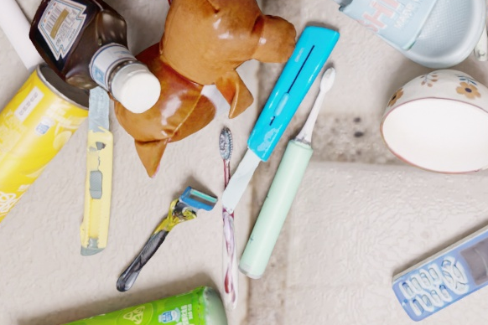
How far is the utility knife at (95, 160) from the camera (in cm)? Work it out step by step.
Edge pixels: (102, 88), (92, 255)
True span across the line of sight ≈ 16.6 cm
Span in the image = √((102 − 92)² + (255 − 88)²) = 167 px
Focal length ≈ 770 px
Depth = focal length × true span ÷ span in the image = 770 × 16.6 ÷ 167 = 76.5 cm
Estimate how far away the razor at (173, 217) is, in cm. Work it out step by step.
Edge pixels: (116, 288), (210, 195)
True span across the line of sight ≈ 13.5 cm
Span in the image = √((210 − 116)² + (288 − 195)²) = 132 px
Depth = focal length × true span ÷ span in the image = 770 × 13.5 ÷ 132 = 78.8 cm
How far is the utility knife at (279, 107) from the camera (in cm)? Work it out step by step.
Edge pixels: (324, 26), (228, 213)
True span across the line of sight ≈ 20.4 cm
Span in the image = √((324 − 228)² + (213 − 26)²) = 210 px
Depth = focal length × true span ÷ span in the image = 770 × 20.4 ÷ 210 = 74.8 cm
